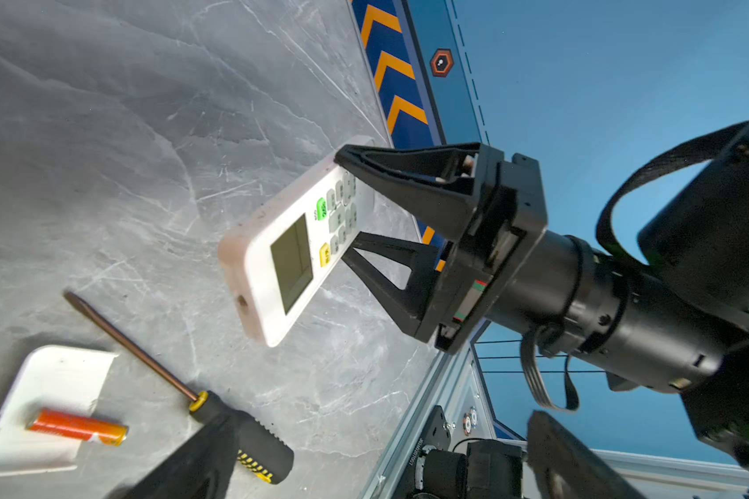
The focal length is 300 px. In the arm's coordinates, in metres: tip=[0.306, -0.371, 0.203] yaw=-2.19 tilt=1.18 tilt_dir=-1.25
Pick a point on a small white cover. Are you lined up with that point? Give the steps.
Small white cover: pixel (47, 385)
Where the gripper would land if lowered vertically: (141, 411)
Gap right in the picture ≈ -0.047 m
Gap up in the picture ≈ 0.014 m
Picture right, in the arm's axes = (cos(yaw), sin(yaw)) = (cos(-2.19), sin(-2.19)) = (-0.580, -0.814)
Picture up, in the arm's axes = (-sin(yaw), cos(yaw)) = (0.814, -0.580)
Move = gap right · picture right + gap up · picture up = -0.047 · (-0.580, -0.814) + 0.014 · (0.814, -0.580) = (0.039, 0.030) m
Goal = tip + move = (0.306, -0.371) + (0.039, 0.030) = (0.345, -0.341) m
Distance to move = √(0.039² + 0.030²) = 0.049 m
Lined up (within 0.02 m)? 0.049 ≥ 0.02, so no
